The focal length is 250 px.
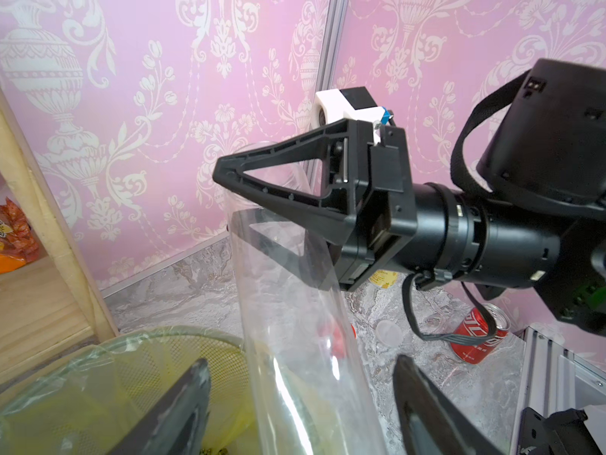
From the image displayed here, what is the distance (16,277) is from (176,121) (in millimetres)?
338

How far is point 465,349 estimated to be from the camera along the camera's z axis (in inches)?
20.50

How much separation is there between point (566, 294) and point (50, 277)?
0.48m

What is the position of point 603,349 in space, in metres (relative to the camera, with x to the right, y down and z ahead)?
(0.645, 0.244, 0.551)

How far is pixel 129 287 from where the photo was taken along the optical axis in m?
0.56

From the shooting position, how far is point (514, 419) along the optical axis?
466 millimetres

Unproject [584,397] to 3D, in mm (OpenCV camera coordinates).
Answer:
(566, 319, 517)

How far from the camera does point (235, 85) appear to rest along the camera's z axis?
56.3 centimetres

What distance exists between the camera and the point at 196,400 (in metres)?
0.08

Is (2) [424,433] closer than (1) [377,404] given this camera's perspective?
Yes

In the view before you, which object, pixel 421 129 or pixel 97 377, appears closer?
pixel 97 377

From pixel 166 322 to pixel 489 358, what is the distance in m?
0.68

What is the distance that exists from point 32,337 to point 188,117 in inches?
16.28

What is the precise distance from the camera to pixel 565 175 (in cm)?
11.8

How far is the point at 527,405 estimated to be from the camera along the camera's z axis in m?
0.49

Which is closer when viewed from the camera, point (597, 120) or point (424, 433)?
point (424, 433)

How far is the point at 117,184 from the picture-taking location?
0.48 metres

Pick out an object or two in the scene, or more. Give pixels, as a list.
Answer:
- clear jar (288, 283)
